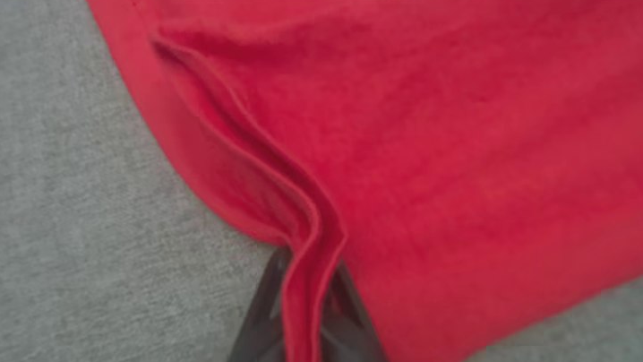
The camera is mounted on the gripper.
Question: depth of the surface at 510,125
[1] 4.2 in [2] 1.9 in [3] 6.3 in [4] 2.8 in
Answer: [1] 4.2 in

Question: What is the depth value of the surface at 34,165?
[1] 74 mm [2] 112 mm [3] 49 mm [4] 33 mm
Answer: [2] 112 mm

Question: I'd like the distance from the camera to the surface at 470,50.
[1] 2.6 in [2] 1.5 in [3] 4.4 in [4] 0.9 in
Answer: [3] 4.4 in

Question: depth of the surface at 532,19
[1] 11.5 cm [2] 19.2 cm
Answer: [1] 11.5 cm

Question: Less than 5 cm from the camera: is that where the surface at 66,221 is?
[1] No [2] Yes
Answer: [1] No

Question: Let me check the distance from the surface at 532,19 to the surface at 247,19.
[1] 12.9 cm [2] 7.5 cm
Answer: [2] 7.5 cm

